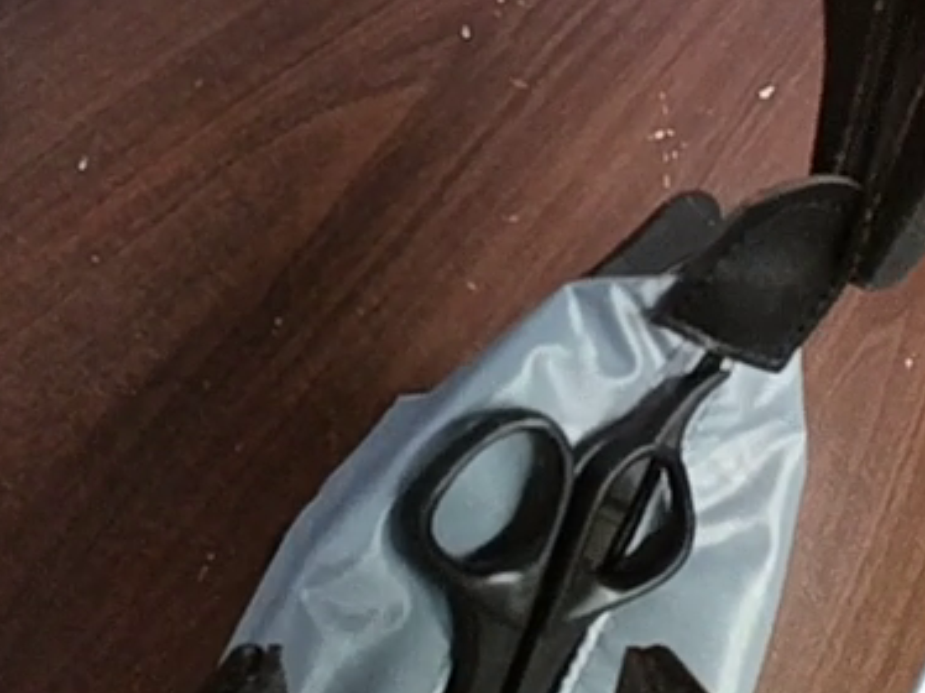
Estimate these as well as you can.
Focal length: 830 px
If a card slides sideways across the lens and the grey pouch is still visible after the scissors is hidden, which side did the card come from, right or left?
(A) right
(B) left
(A) right
For someone behind the camera facing the same way, is the scissors on their left-hand side?
(A) yes
(B) no
(B) no
